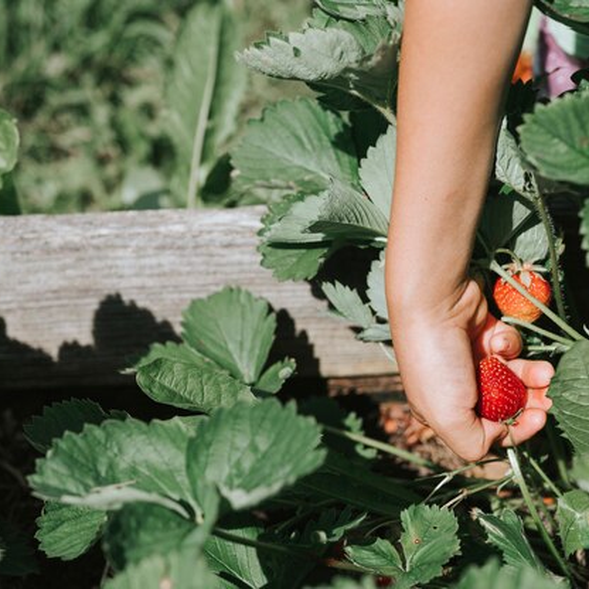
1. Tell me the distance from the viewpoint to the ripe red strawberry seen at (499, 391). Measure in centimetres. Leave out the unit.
77.8
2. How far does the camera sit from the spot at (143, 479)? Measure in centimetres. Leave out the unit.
67.2
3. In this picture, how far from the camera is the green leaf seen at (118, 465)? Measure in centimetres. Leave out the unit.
67.8
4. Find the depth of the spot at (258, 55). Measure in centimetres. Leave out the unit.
71.4
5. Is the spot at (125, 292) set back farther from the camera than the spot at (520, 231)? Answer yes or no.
Yes.
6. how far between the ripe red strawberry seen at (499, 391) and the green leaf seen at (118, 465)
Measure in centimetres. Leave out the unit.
21.7
